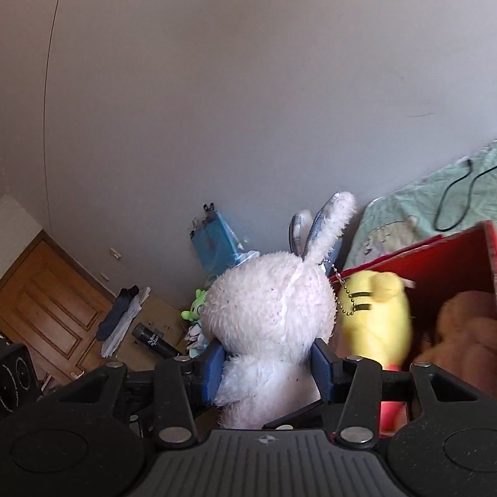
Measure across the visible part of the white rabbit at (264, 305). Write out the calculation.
True size ≈ 5.8 cm
Endpoints: (207, 295), (334, 319)
Apparent size = √((334 − 207)² + (319 − 295)²) = 129 px
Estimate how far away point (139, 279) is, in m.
1.805
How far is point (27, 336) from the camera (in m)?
1.889
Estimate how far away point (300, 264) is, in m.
0.137
